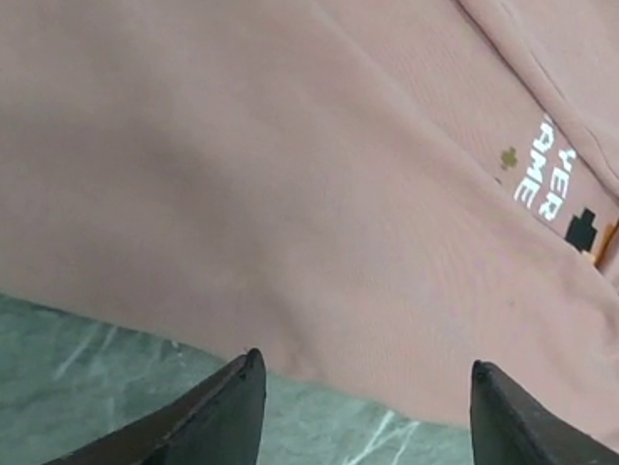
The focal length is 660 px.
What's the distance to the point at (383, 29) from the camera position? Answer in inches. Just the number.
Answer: 10.0
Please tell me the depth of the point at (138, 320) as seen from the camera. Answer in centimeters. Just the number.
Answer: 22.4
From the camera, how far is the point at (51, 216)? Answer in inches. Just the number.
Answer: 8.0
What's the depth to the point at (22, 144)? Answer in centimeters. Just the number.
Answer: 19.7
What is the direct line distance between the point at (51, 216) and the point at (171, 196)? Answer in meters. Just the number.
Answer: 0.036
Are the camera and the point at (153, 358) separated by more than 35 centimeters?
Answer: nope
